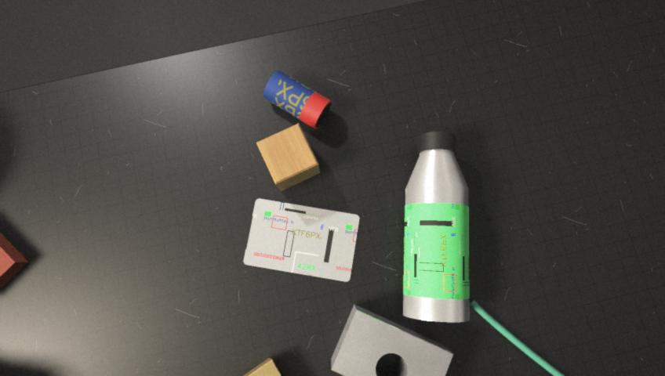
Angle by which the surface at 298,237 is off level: 0 degrees
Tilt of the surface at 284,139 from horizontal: 0 degrees
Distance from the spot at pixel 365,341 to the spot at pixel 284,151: 14.8 cm
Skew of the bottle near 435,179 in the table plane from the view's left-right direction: 87 degrees
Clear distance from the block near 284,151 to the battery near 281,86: 0.8 cm
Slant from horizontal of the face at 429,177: 35 degrees
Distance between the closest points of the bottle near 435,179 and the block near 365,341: 0.9 cm
